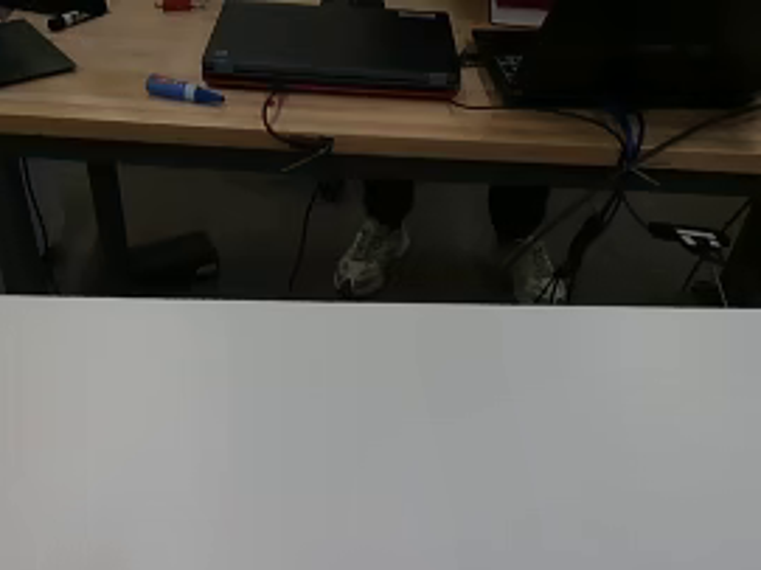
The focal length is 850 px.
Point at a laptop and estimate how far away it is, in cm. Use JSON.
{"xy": [299, 49], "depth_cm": 123.6}
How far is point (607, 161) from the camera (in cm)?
113.7
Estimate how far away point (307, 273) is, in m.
2.154
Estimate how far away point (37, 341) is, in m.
0.648
